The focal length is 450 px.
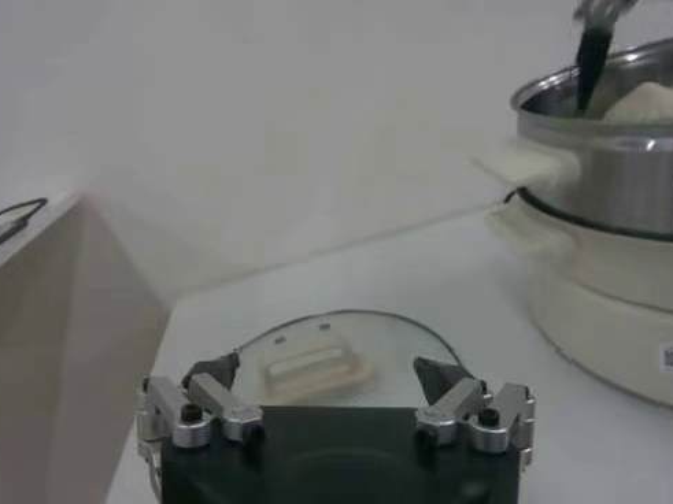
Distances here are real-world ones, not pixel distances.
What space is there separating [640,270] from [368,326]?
0.280 m

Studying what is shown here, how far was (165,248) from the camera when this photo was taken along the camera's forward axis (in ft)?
2.249

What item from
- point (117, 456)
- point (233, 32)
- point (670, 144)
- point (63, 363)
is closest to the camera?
point (670, 144)

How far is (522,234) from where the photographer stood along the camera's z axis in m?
0.371

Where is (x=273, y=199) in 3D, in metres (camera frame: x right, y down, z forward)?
(-0.096, -0.079, 0.674)

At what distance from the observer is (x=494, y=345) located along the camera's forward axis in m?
0.452

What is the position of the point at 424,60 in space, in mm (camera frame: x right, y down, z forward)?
(118, -260, 620)

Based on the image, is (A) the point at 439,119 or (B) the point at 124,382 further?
(B) the point at 124,382

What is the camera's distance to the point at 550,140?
12.83 inches

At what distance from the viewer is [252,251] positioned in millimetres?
704

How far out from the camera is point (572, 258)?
1.151ft

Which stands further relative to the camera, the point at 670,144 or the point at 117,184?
the point at 117,184

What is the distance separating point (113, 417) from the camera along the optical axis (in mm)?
798

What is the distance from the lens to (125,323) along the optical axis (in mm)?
729

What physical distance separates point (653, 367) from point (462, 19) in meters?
0.478

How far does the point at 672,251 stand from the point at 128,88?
0.612 meters

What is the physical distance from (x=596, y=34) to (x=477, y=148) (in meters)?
0.337

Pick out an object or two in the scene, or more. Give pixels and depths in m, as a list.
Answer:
- cover (315, 359): 0.414 m
- steamer (650, 178): 0.278 m
